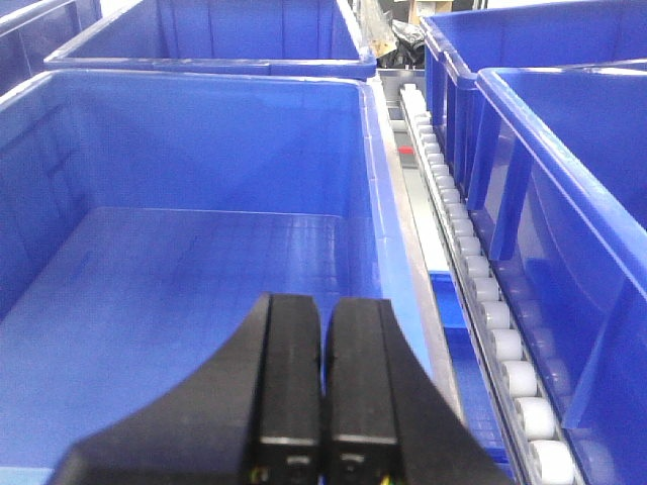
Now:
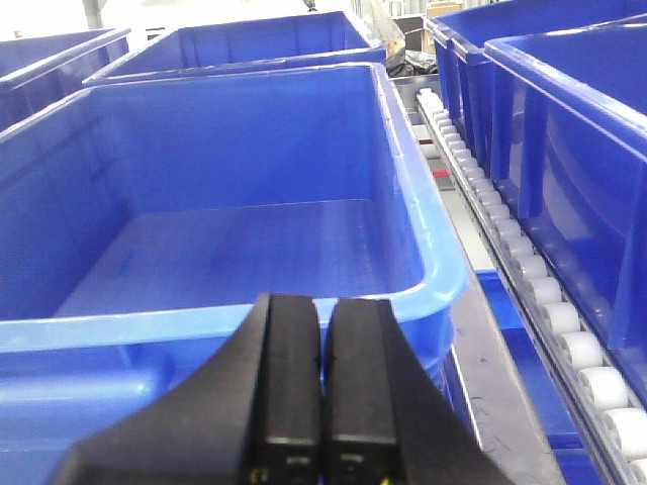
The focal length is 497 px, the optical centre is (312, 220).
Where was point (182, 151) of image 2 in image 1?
[150, 148]
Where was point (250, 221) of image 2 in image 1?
[216, 229]
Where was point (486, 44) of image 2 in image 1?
[479, 74]
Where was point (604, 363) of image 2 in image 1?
[555, 433]
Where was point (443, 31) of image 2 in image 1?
[436, 39]
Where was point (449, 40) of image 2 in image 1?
[441, 53]
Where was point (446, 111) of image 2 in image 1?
[428, 115]
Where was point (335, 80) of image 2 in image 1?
[320, 94]
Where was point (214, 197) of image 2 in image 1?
[181, 198]
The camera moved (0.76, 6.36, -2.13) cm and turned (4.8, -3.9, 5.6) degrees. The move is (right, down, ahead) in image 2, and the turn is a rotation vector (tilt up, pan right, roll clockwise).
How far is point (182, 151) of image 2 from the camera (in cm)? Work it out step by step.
Match in image 1: (150, 148)
Lens distortion: small
Without the rotation = (150, 148) rotated by (-4.8, 3.9, -5.6) degrees = (184, 205)
Shift in y = 205 - 151 = 54 px
Pixels from centre = 205 - 220 = -15 px
Depth = (focal length * move down - pixels from centre * move ahead) / shift = (497 * 6.36 - (-15) * (-2.13)) / 54 = (3160.92 - 31.95) / 54 = 3128.97 / 54 = 57.9 cm
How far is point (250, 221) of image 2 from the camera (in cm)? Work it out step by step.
Match in image 1: (216, 229)
Lens distortion: small
Without the rotation = (216, 229) rotated by (-4.8, 3.9, -5.6) degrees = (254, 278)
Shift in y = 278 - 221 = 57 px
Pixels from centre = 278 - 220 = 58 px
Depth = (focal length * move down - pixels from centre * move ahead) / shift = (497 * 6.36 - 58 * (-2.13)) / 57 = (3160.92 - (-123.54)) / 57 = 3284.46 / 57 = 57.6 cm
